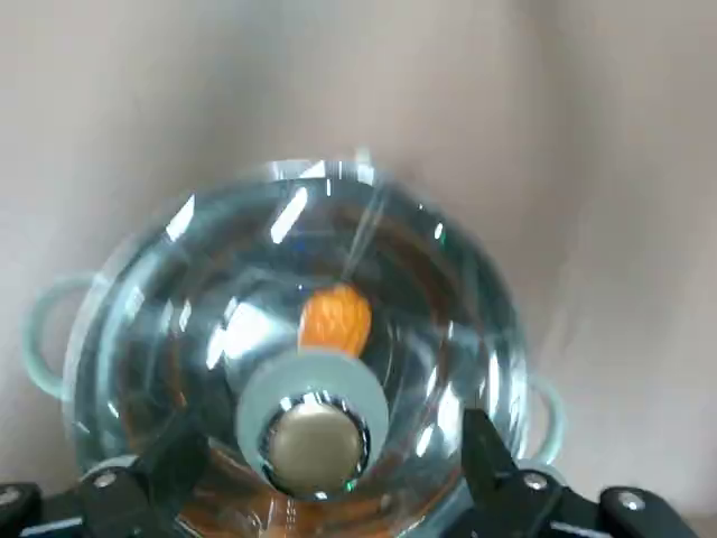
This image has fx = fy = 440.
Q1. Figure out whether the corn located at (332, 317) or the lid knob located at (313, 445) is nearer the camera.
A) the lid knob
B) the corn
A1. A

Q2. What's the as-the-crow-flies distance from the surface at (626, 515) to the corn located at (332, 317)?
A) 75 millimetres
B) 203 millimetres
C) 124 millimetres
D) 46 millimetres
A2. B

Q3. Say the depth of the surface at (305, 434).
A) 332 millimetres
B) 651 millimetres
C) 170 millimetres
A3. C

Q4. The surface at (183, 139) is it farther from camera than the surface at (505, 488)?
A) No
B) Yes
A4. B

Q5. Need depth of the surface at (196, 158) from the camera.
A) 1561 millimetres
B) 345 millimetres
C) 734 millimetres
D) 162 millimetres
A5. B

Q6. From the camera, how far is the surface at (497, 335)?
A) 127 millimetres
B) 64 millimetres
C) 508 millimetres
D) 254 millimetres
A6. D

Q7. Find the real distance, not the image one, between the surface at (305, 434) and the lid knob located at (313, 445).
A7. 5 millimetres.

